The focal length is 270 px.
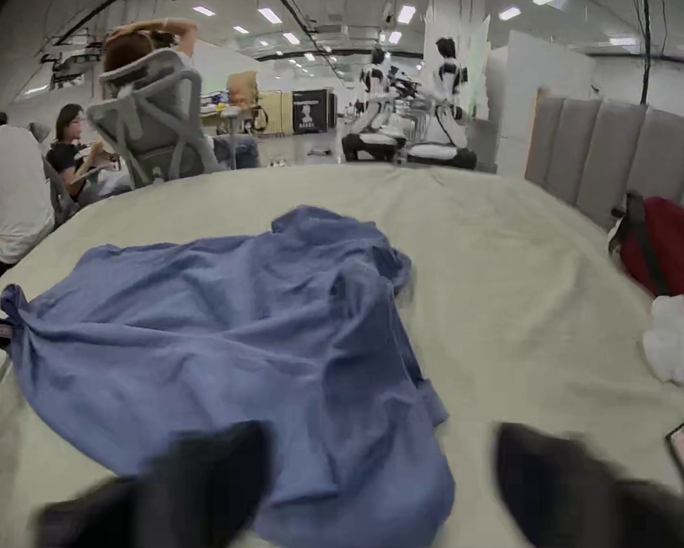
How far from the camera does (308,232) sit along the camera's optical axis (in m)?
0.350

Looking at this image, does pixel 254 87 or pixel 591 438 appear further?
pixel 254 87

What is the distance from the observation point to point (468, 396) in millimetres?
173

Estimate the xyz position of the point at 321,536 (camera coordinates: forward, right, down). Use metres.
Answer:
(0.107, -0.019, 0.145)

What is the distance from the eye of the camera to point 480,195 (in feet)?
1.950

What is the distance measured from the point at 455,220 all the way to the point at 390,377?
0.363 m

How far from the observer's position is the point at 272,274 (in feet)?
0.991

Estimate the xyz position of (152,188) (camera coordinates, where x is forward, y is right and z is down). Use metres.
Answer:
(0.927, -0.777, -0.357)

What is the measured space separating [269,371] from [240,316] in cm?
6.8

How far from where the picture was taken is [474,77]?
248.3 cm

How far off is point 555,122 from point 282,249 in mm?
881

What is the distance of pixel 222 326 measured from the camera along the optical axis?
24.7 centimetres

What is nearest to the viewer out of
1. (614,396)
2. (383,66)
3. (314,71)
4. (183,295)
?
(614,396)

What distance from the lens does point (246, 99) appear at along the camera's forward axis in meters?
1.569

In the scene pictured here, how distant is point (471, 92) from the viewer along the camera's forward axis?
250.5 cm

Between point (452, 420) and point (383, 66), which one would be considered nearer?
point (452, 420)

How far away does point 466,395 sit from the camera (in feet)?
0.574

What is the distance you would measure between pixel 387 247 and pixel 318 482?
0.809 ft

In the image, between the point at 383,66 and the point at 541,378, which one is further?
the point at 383,66

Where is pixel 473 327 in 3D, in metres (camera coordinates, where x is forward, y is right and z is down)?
(0.234, 0.123, 0.049)

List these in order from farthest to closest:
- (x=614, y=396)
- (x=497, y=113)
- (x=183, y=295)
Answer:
1. (x=497, y=113)
2. (x=183, y=295)
3. (x=614, y=396)

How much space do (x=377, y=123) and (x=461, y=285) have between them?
12.118ft

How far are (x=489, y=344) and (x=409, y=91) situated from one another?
3103mm
